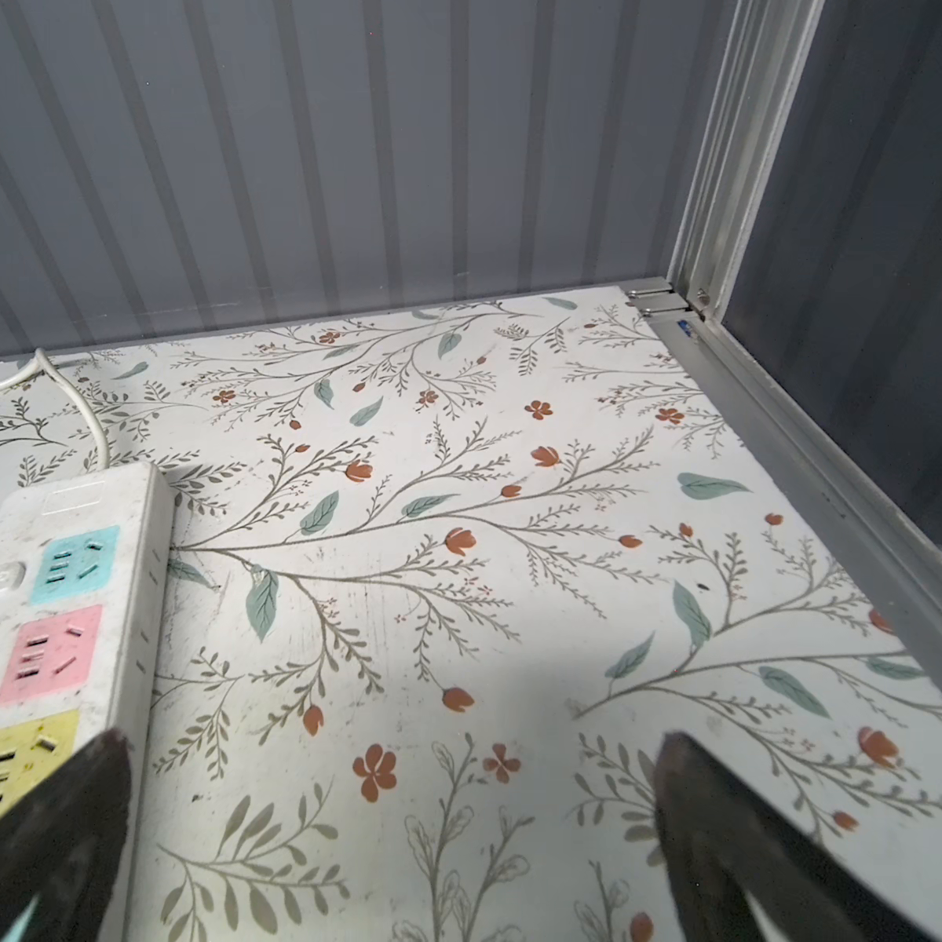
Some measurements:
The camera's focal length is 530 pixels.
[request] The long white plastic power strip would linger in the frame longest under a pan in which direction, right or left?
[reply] Left.
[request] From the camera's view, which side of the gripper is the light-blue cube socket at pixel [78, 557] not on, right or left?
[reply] Right.
